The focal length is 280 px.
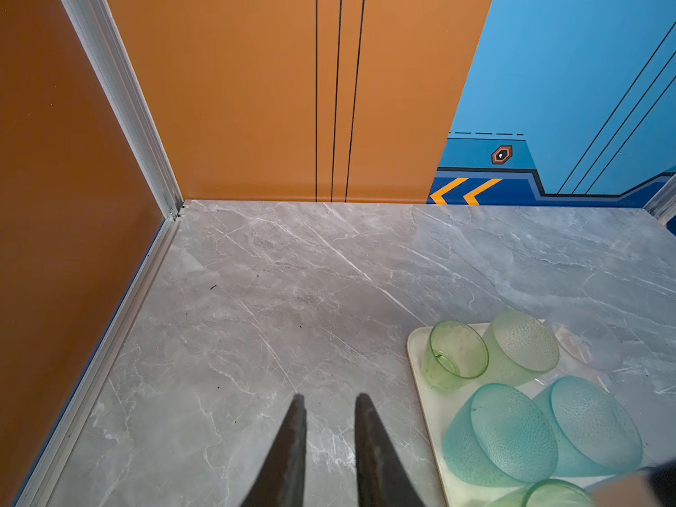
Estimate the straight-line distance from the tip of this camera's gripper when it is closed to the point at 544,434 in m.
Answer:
0.29

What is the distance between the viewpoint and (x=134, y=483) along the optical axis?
1.070ft

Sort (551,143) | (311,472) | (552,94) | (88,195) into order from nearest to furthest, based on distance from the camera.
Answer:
(311,472), (88,195), (552,94), (551,143)

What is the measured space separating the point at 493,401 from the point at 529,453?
0.04 metres

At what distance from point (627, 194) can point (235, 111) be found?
95.3 centimetres

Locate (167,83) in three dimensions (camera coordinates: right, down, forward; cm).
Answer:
(-31.1, -29.1, 50.7)

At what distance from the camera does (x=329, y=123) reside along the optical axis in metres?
0.57

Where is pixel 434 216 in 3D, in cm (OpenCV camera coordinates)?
(22.1, -8.0, 65.8)

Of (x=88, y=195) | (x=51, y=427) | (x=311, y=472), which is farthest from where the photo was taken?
(x=88, y=195)

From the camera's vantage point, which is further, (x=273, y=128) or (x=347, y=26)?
(x=273, y=128)

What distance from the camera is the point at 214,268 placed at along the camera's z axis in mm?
527

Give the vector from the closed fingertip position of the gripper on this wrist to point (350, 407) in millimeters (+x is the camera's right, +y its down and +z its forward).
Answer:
(20, 146, 295)

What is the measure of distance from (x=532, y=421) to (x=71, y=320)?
58.6 centimetres

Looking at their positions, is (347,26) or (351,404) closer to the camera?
(351,404)

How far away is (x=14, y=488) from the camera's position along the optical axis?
1.051ft

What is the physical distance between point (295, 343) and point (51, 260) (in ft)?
1.13

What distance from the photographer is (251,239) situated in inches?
22.80

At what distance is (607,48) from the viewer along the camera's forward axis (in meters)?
0.51

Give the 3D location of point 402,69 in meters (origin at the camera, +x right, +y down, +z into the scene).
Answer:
(0.115, -0.311, 0.509)

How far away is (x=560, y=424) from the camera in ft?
0.93

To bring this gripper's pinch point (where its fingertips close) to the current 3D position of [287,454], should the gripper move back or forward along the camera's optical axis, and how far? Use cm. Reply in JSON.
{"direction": "back", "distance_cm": 2.6}

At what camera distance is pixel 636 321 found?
0.51 metres

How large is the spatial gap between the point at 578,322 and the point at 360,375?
39.2cm

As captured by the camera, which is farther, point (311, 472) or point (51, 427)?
point (51, 427)

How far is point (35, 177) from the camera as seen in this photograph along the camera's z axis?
1.147 feet

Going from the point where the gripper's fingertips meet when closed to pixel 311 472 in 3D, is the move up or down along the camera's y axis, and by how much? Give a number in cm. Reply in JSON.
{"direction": "down", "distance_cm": 19.4}

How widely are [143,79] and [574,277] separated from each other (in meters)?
0.88
